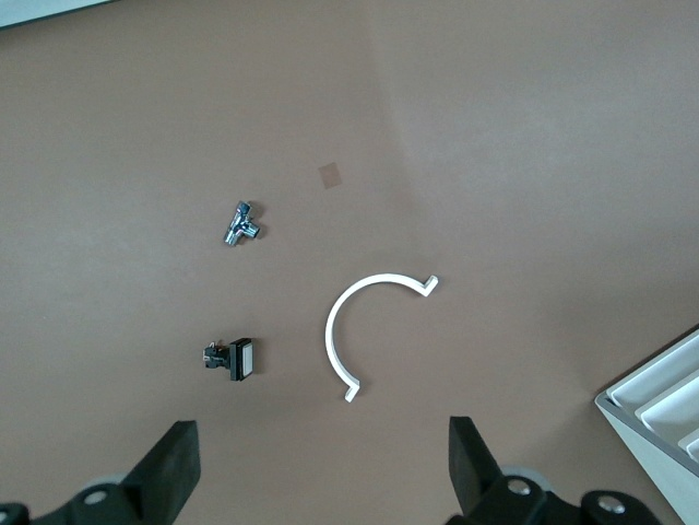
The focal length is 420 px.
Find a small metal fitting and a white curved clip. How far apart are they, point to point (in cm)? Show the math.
Small metal fitting: pixel (241, 226), depth ≈ 54.8 cm
White curved clip: pixel (426, 289), depth ≈ 53.7 cm
Offset in the image plane ≈ 25.0 cm
Depth offset = 54.8 - 53.7 = 1.1 cm
Total distance = sqrt(offset in the image plane^2 + depth offset^2) = sqrt(25.0^2 + 1.1^2) = 25.0 cm
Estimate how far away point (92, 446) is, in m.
0.590
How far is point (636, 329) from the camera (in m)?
0.554
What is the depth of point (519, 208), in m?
0.548
